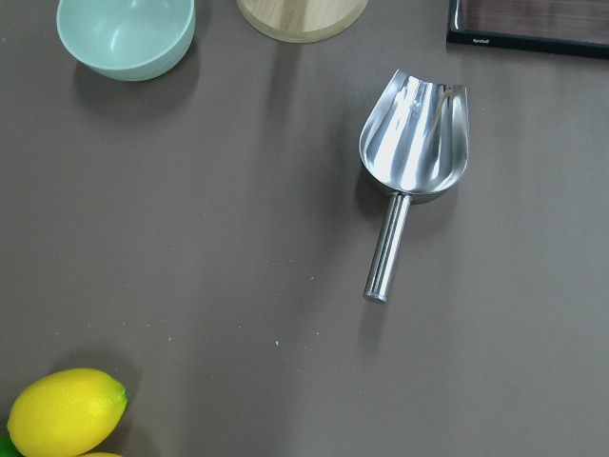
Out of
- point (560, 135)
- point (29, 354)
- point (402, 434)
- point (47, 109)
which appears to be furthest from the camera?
point (47, 109)

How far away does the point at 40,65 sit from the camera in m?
0.477

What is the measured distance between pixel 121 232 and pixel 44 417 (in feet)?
0.554

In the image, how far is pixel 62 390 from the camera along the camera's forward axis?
344mm

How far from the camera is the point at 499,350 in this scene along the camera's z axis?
38.5 cm

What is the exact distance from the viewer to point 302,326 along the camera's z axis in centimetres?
39.8

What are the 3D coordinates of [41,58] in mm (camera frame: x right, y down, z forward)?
(-289, -184, 479)

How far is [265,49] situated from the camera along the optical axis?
46.8cm

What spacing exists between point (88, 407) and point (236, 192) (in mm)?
221

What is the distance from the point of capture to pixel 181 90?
461 millimetres

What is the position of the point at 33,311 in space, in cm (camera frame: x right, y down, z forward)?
(-25.5, 8.0, 41.2)

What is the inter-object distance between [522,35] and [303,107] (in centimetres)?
23.3

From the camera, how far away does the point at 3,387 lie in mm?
397

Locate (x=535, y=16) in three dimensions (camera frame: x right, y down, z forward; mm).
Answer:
(235, -215, 448)

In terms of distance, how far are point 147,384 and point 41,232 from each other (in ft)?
0.601

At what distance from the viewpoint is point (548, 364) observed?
0.380m

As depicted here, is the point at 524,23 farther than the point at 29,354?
Yes

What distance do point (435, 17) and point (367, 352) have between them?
0.353 metres

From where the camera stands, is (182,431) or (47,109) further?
(47,109)

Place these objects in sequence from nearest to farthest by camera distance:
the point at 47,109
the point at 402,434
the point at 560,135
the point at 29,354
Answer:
the point at 402,434 → the point at 29,354 → the point at 560,135 → the point at 47,109

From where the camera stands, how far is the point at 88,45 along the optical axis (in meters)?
0.447

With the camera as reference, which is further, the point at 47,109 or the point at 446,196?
the point at 47,109

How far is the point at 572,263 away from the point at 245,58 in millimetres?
378
